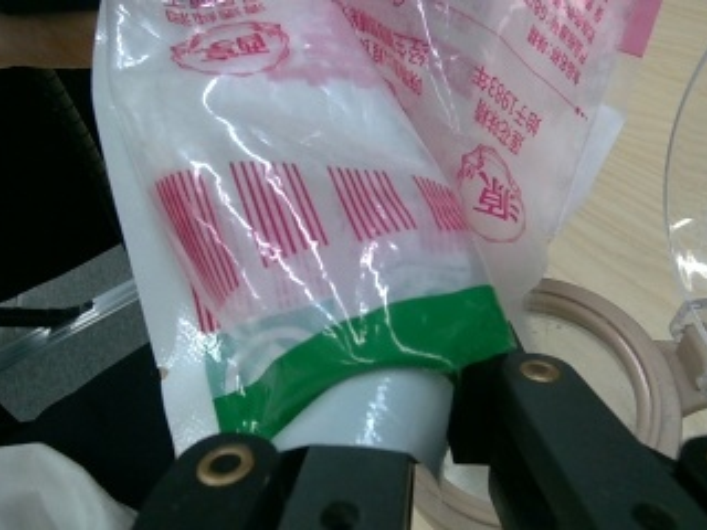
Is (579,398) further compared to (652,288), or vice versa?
(652,288)

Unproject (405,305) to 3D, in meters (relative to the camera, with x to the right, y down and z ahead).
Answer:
(0.008, 0.006, 0.075)

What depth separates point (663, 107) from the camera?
32.1 centimetres

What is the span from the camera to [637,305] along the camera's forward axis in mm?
231

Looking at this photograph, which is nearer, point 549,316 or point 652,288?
point 549,316

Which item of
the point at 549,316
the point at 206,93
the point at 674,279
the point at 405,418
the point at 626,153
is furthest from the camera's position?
the point at 626,153

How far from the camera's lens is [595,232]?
0.881ft

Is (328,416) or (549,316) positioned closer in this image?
(328,416)

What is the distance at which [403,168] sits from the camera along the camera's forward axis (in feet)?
0.276

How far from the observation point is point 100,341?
1241mm

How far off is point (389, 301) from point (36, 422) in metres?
0.459

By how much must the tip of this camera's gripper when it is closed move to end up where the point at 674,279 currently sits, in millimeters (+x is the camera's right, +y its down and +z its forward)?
(147, 1, 122)

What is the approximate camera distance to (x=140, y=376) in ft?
1.406

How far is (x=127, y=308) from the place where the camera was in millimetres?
1291

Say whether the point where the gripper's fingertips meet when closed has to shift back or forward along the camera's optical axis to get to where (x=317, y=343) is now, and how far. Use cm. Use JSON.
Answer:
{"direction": "back", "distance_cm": 3.7}

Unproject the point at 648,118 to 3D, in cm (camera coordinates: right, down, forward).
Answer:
(20.6, -10.3, 31.9)

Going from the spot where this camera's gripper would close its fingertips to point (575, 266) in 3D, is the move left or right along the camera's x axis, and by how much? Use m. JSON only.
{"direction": "right", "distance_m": 0.106}

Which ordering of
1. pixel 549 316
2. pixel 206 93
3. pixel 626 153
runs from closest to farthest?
pixel 206 93 → pixel 549 316 → pixel 626 153

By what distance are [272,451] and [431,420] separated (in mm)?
23

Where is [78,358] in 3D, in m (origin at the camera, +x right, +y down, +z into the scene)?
(-0.673, 0.231, 1.225)

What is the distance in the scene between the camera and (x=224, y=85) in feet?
0.285

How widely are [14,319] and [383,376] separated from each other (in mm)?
1479

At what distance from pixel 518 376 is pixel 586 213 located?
24.2 centimetres

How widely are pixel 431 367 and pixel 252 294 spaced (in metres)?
0.031

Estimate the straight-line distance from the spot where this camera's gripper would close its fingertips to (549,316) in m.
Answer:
0.050

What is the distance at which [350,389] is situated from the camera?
0.228ft
